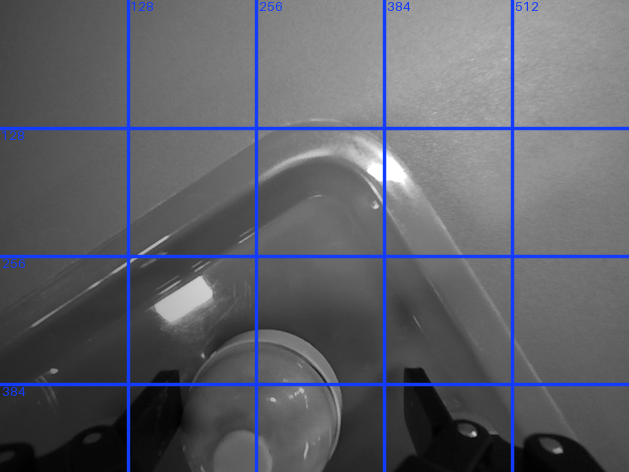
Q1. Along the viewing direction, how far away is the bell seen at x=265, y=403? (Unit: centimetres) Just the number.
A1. 13.2

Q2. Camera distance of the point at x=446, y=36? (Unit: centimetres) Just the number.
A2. 15.8

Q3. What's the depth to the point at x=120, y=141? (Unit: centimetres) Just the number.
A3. 17.2

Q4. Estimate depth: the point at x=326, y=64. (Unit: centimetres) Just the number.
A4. 16.3

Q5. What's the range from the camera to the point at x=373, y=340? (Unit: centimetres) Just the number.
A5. 16.2

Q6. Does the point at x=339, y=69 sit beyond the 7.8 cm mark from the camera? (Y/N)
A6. Y

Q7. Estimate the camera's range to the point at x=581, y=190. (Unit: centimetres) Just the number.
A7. 15.5

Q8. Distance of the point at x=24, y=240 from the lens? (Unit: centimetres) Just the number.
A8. 17.7

